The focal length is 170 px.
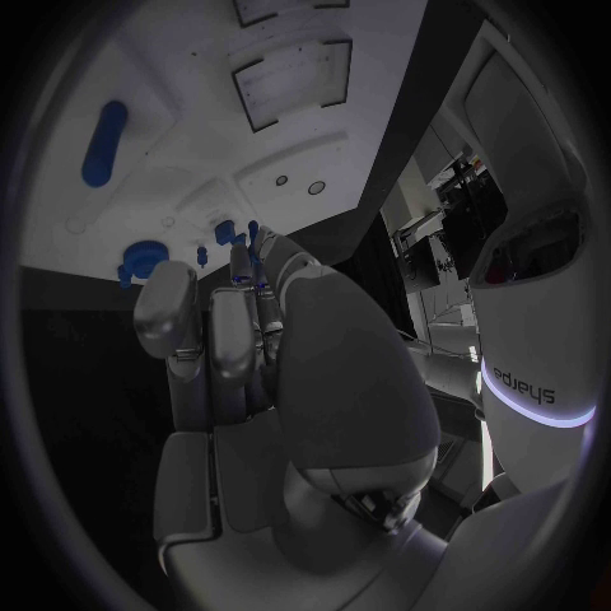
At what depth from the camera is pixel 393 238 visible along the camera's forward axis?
4.471 ft

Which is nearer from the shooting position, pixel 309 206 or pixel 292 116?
pixel 292 116

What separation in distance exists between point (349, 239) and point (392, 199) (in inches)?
46.30

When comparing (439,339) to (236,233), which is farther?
(439,339)

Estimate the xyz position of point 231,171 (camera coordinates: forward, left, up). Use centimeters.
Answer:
(12.4, 6.0, 9.2)

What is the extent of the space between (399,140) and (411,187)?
1.465m

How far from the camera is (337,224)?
1.108 ft

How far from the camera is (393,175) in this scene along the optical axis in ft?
0.732

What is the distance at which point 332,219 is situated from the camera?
0.997 feet

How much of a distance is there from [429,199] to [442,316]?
2.828 meters

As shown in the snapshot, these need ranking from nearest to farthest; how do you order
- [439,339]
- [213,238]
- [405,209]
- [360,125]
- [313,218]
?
[360,125], [213,238], [313,218], [405,209], [439,339]

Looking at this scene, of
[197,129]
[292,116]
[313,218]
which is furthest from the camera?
[313,218]

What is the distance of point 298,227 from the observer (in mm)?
280

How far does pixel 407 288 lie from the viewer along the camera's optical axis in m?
1.489

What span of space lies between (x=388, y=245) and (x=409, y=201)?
1.161 ft

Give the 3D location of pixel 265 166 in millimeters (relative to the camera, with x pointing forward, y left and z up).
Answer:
(135, 32, 100)

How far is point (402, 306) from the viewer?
129.6 cm

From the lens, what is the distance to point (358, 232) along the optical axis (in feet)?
1.410

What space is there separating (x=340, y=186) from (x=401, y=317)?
1354 mm

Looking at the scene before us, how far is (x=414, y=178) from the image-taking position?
3.832ft

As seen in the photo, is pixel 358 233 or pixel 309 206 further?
pixel 358 233

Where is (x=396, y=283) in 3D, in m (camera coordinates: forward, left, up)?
(1.319, -0.810, 0.142)

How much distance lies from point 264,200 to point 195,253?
0.395ft
